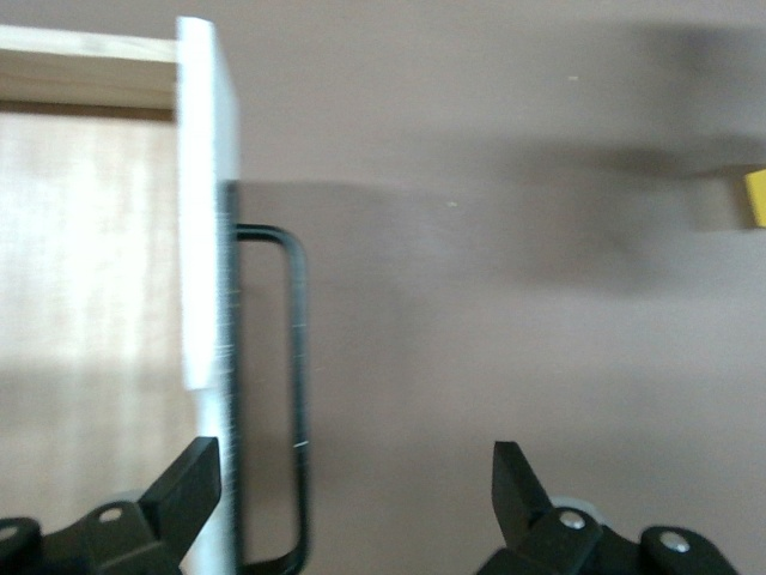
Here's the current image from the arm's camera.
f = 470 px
alignment move for the handle at column 299, row 347? Measure in inches. No need to be exact.

left: 2 / up: 0

How far must the jaws travel forward to reach the level of the handle at column 299, row 347? Measure in inches. No need to be exact.

8

